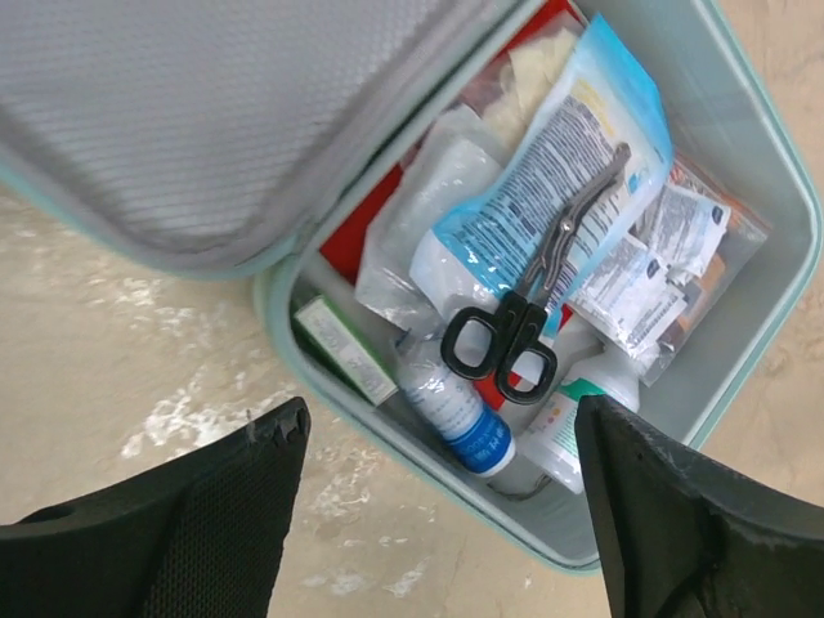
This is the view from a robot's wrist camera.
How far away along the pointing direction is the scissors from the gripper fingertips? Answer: about 96mm
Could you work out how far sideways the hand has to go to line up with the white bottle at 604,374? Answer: right by 77mm
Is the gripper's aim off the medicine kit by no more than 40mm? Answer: no
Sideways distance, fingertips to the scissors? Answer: right by 23mm
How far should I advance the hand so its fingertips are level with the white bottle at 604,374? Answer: about 103mm
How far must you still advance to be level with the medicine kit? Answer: about 80mm
